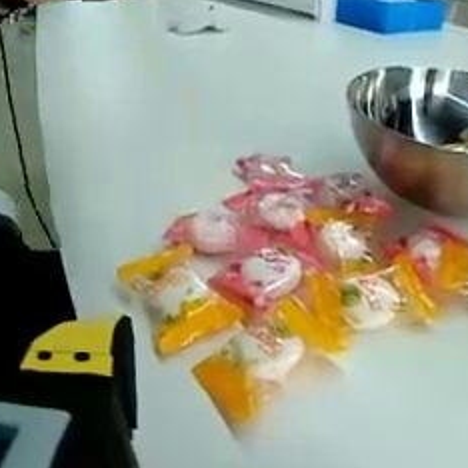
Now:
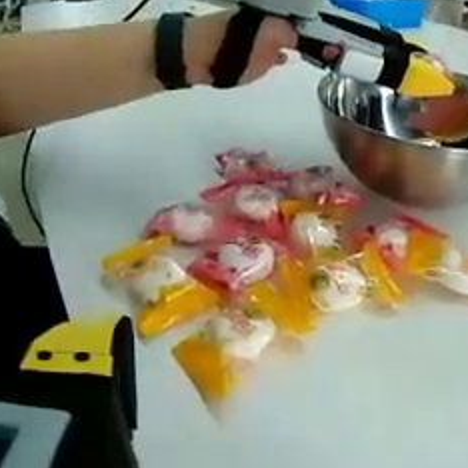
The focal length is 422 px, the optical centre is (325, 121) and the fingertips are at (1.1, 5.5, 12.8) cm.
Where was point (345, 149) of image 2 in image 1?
[373, 154]
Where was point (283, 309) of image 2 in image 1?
[311, 326]
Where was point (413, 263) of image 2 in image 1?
[447, 276]
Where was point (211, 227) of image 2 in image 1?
[233, 236]
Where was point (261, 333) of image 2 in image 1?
[288, 352]
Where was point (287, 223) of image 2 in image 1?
[314, 233]
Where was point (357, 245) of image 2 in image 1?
[388, 257]
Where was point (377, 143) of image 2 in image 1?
[407, 148]
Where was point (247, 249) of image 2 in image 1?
[272, 261]
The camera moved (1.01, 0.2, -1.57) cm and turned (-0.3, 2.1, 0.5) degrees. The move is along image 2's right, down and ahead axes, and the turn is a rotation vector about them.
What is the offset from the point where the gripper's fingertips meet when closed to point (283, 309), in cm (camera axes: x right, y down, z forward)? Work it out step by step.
In image 1: (311, 326)
Lens distortion: too large to triangulate
Depth: about 22.8 cm
Right of the camera: about -2.4 cm
Down from the camera: about 10.9 cm
From the fingertips = (right, down, depth) - fingertips = (-2.4, 10.9, 22.8) - (1.1, 5.5, 12.8) = (-3.5, 5.4, 10.0) cm
If I closed now, would that point be between the fingertips? no
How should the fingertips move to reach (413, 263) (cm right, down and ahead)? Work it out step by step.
In image 1: (447, 276)
Lens distortion: too large to triangulate
Depth: about 26.3 cm
Right of the camera: about 5.8 cm
Down from the camera: about 9.3 cm
From the fingertips = (right, down, depth) - fingertips = (5.8, 9.3, 26.3) - (1.1, 5.5, 12.8) = (4.7, 3.8, 13.5) cm
If I closed now, would that point be between the fingertips? no
